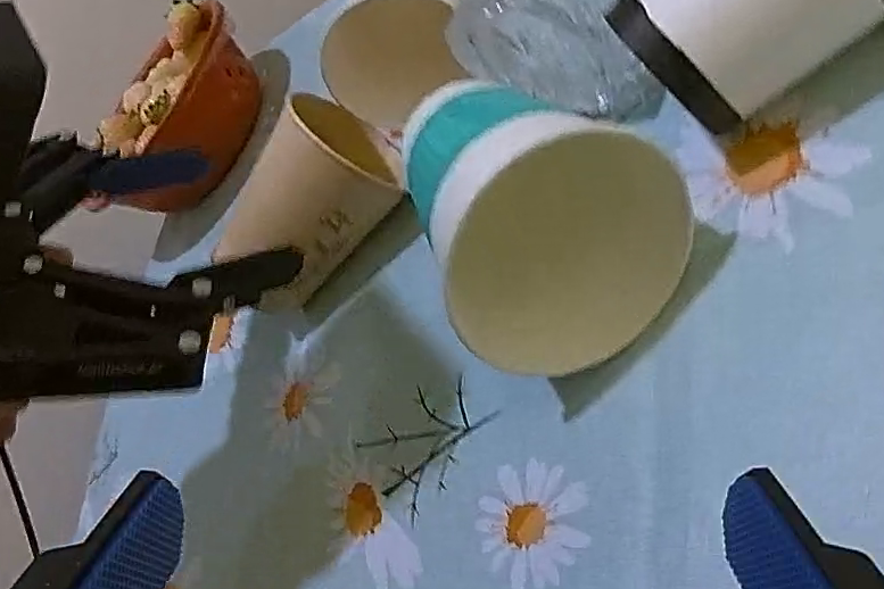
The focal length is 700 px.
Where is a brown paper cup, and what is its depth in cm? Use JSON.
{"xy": [320, 189], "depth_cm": 28.2}
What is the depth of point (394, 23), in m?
0.283
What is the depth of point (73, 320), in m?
0.199
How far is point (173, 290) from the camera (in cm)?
22.6
